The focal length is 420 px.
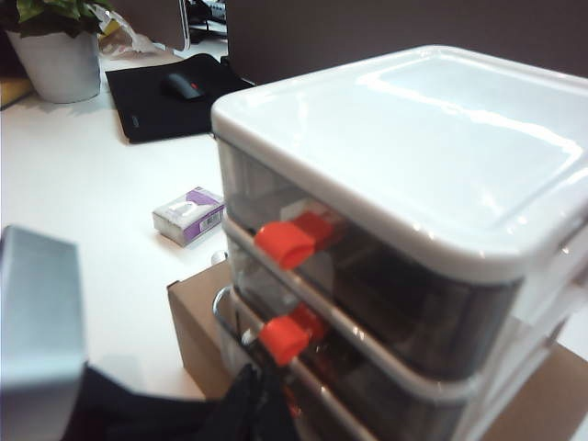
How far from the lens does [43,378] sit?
0.347 ft

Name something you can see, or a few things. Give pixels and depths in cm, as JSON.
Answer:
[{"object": "plant pot", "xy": [58, 60], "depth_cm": 76.6}, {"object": "mouse", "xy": [175, 92], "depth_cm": 79.8}]

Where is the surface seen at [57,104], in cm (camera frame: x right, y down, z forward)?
(-47.4, -22.5, 82.3)

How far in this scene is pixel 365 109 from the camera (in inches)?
6.66

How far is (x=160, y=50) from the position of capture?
1.137 m

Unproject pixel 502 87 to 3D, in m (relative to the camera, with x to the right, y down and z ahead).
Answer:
(0.096, -0.062, 0.198)

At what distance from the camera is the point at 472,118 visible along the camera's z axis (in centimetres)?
16.7

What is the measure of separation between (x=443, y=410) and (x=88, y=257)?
430mm

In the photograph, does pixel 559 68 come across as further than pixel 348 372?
Yes

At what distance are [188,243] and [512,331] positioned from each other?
40.2 centimetres

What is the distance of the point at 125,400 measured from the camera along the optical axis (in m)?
0.172

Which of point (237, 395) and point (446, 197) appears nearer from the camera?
point (237, 395)

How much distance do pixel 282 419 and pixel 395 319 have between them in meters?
0.061

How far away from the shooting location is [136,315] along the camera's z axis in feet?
1.303

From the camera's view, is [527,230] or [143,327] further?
[143,327]

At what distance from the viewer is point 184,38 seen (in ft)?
3.512

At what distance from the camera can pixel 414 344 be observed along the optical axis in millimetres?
127

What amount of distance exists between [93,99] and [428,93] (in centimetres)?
83.0
